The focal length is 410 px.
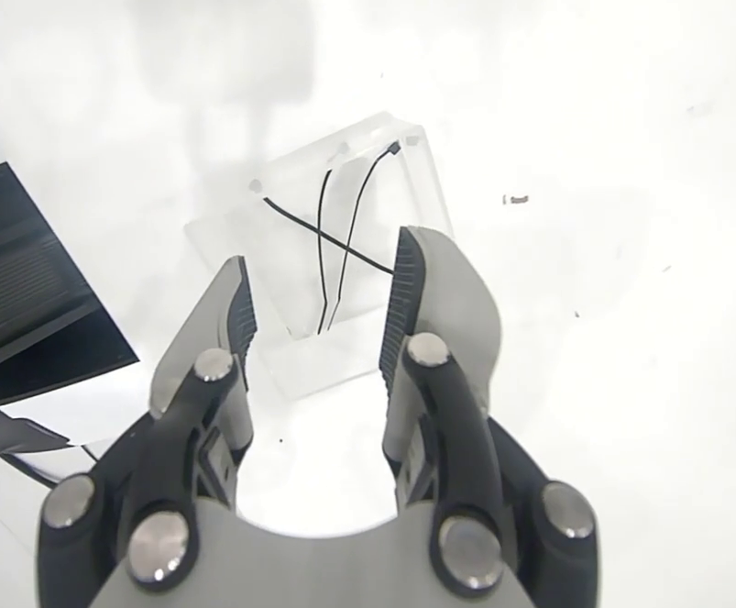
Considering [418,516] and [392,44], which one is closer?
[418,516]

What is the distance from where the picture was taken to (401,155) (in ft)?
0.594

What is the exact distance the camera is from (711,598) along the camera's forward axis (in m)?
0.397

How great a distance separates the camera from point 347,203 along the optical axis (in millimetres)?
189

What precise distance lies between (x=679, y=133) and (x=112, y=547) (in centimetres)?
25.0

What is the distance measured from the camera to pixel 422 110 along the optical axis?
0.173 m

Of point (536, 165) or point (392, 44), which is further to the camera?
point (536, 165)

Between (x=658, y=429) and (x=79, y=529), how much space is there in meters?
0.320

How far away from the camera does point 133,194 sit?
17.2cm

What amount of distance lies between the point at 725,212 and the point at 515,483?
218mm

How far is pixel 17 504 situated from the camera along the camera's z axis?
1.160m

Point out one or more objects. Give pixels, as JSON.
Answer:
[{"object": "small clear box", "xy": [294, 192]}]

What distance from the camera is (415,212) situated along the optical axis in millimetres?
196

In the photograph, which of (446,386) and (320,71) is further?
(320,71)

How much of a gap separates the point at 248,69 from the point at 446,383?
0.482 ft

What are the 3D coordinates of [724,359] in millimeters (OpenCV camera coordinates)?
(200, 28, 267)

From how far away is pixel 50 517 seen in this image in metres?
0.065

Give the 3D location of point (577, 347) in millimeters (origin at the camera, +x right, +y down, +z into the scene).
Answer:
(115, 22, 250)
